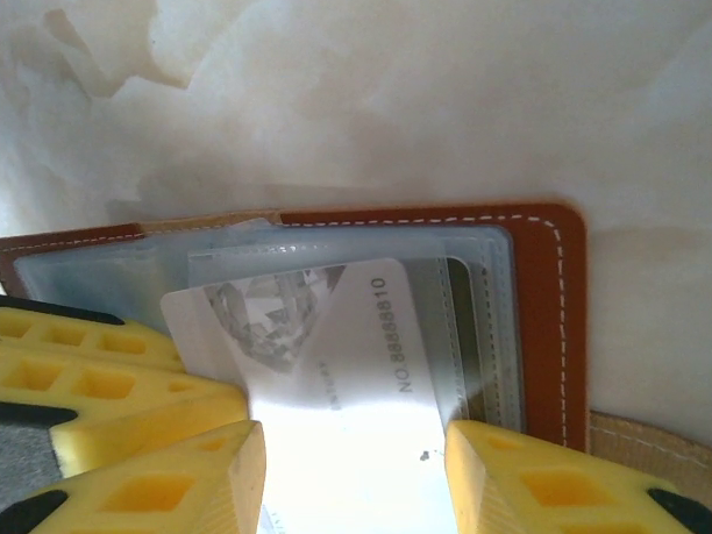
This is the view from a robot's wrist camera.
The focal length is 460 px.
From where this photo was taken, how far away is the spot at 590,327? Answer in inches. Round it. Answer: Around 3 in.
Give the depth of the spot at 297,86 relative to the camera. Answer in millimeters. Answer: Around 85 mm.
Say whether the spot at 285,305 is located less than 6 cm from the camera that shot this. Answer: No.
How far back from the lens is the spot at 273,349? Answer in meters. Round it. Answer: Around 0.10 m.
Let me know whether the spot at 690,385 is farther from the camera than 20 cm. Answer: No.
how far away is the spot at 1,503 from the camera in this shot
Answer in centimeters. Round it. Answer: Around 7 cm.
